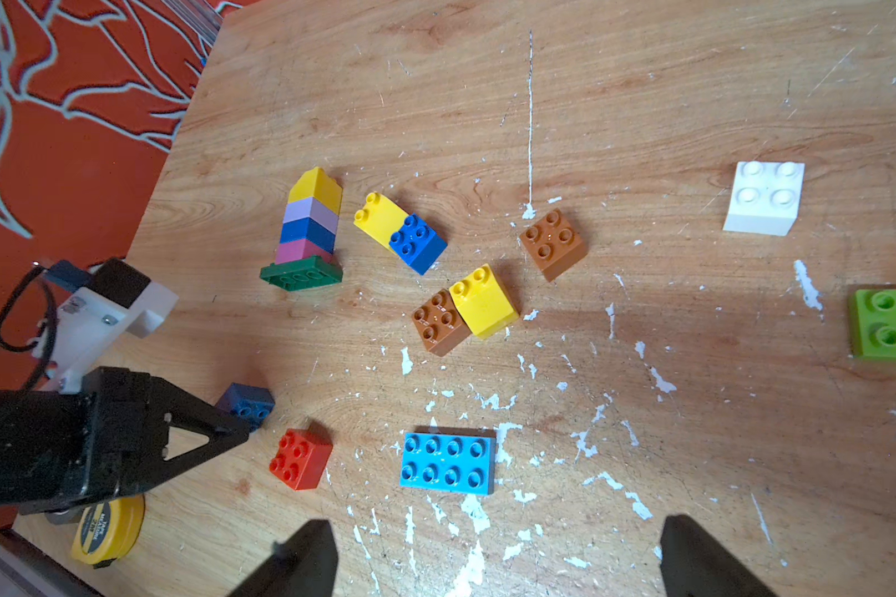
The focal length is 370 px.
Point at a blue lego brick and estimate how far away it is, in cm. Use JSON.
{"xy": [447, 463], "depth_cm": 24.1}
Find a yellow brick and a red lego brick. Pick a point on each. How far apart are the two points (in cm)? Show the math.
Yellow brick: pixel (480, 301), depth: about 24.8 cm
Red lego brick: pixel (299, 463), depth: about 27.2 cm
Difference in the image plane: about 17.2 cm
Depth difference = 27.2 - 24.8 = 2.4 cm
Straight-line distance = sqrt(difference in the image plane^2 + depth difference^2) = sqrt(17.2^2 + 2.4^2) = 17.4 cm
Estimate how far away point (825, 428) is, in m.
0.183
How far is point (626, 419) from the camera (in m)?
0.218
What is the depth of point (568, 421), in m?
0.229
